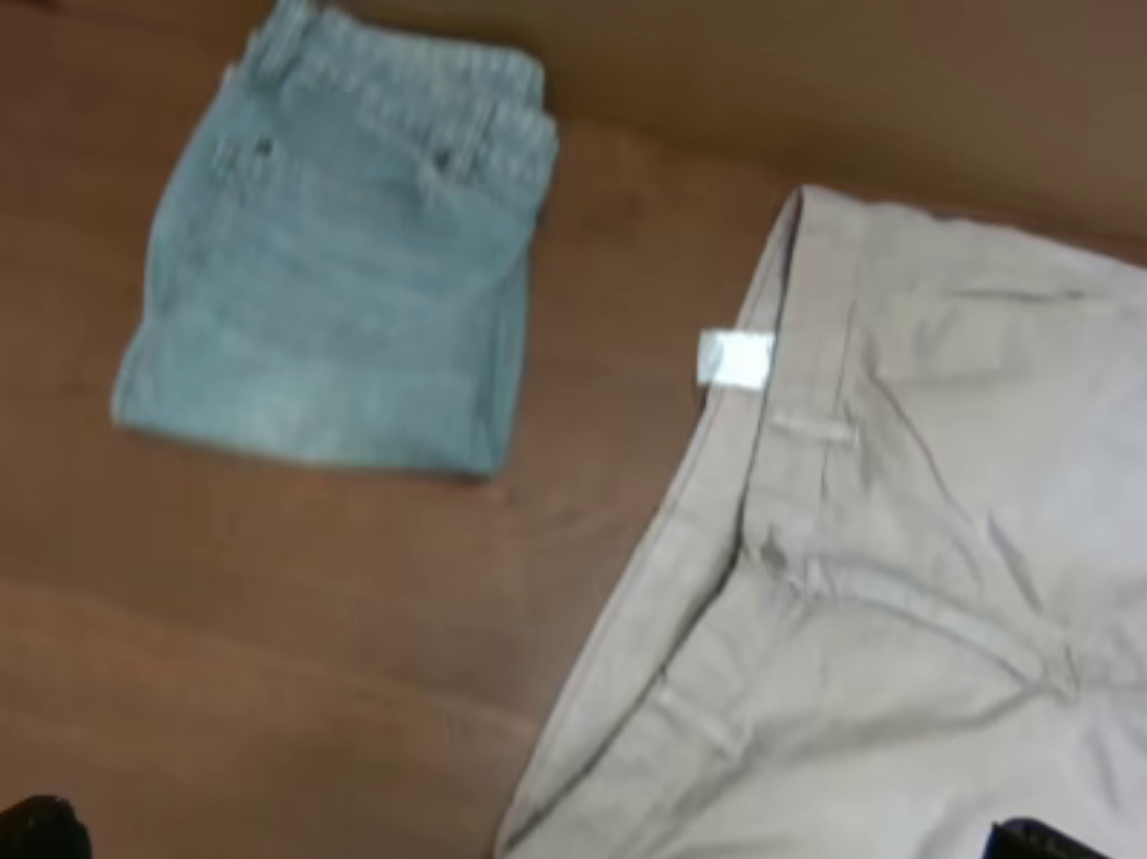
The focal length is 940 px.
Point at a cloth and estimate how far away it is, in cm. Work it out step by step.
Pixel: (327, 344)
Edges: (161, 201), (526, 285)
Apparent size = √((526 − 161)² + (285 − 201)²) = 375 px
True size ≈ 21.8 cm
Distance from the camera = focal length × true size / apparent size = 940 × 21.8 / 375 = 54.6 cm
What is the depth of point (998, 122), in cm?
50.9
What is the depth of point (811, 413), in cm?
55.1
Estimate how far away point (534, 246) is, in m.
0.58
